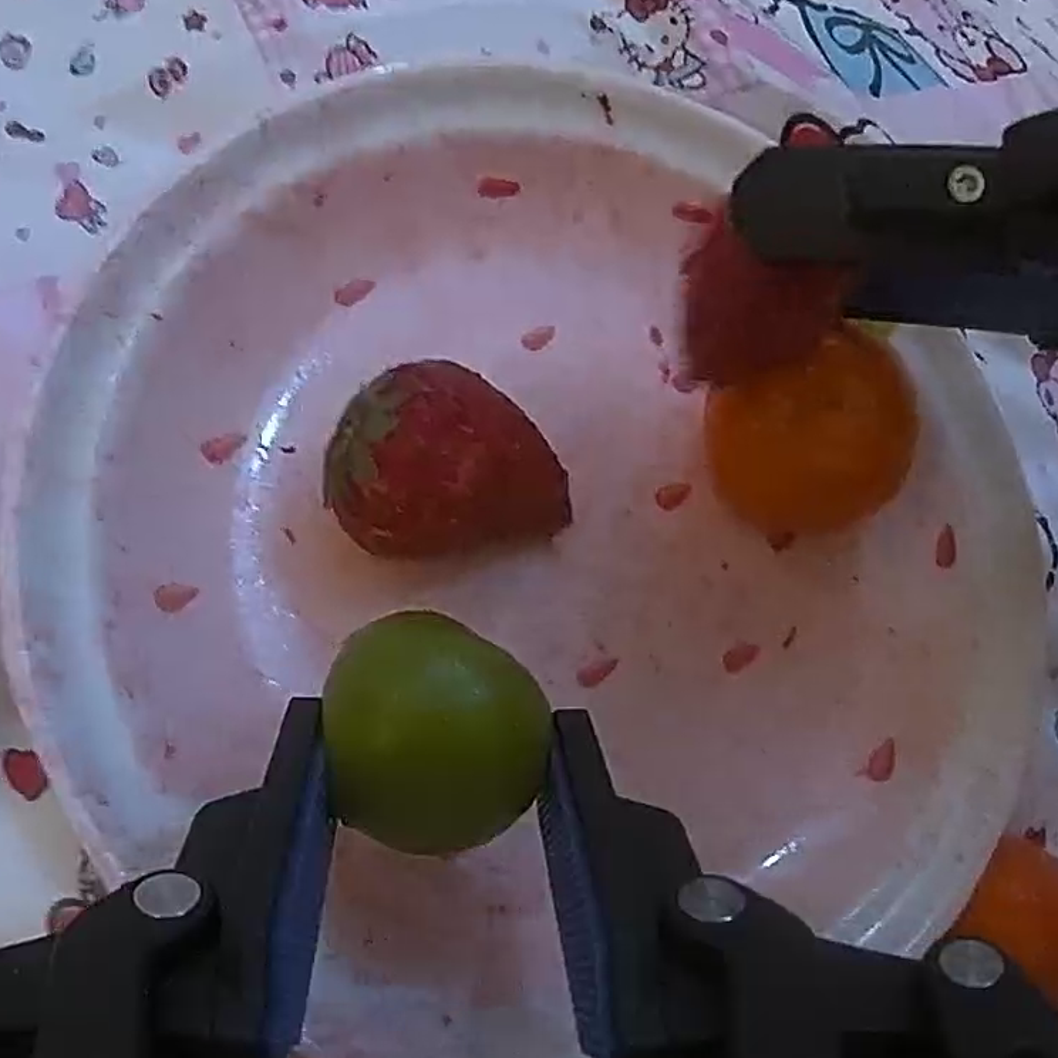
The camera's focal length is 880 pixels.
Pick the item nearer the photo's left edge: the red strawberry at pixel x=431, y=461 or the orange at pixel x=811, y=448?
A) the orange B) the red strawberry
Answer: B)
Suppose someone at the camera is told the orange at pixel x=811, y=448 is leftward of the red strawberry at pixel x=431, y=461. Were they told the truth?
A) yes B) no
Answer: B)
